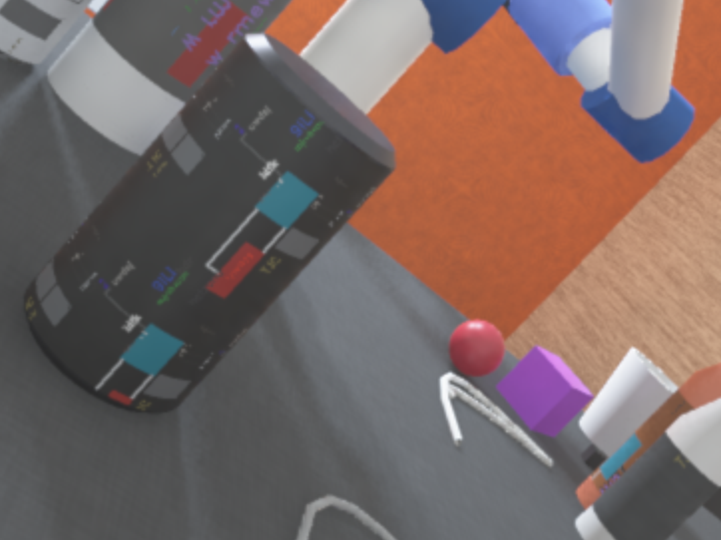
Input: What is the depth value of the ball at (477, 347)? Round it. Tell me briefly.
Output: It's about 67 cm away.
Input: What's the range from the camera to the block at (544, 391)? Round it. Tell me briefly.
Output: I'd say 71 cm.
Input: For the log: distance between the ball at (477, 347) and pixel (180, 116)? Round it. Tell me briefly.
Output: ~40 cm
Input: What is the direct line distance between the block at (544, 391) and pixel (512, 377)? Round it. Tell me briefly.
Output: ~3 cm
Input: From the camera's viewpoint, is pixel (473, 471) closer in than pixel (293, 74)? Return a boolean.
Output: False
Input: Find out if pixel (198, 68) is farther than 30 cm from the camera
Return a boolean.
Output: True
